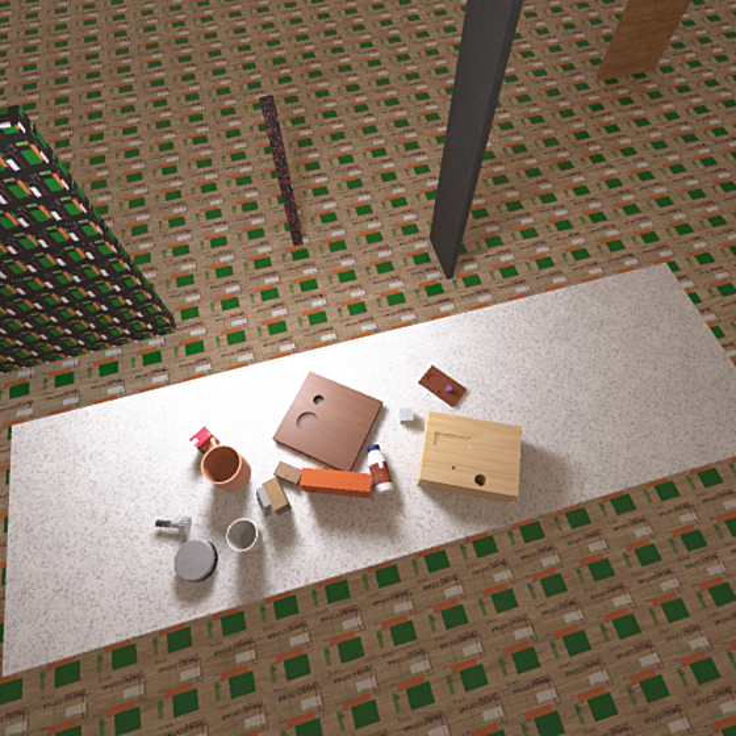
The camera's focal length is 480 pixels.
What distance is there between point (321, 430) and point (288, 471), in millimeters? 120
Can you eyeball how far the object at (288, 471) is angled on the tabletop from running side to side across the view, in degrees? 22
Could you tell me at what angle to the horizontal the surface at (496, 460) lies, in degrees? 0
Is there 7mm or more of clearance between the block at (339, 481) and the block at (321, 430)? Yes.
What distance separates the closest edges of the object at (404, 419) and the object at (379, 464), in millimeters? 76
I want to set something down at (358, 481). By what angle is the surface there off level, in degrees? 0
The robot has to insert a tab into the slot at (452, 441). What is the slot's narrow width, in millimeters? 30
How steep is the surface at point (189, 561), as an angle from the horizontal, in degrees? 0
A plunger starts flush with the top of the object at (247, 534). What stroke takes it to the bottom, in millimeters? 80
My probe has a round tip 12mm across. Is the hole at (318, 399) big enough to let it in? Yes.
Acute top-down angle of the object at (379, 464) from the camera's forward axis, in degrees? 13
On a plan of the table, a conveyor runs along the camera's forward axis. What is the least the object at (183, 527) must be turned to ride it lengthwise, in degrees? 85
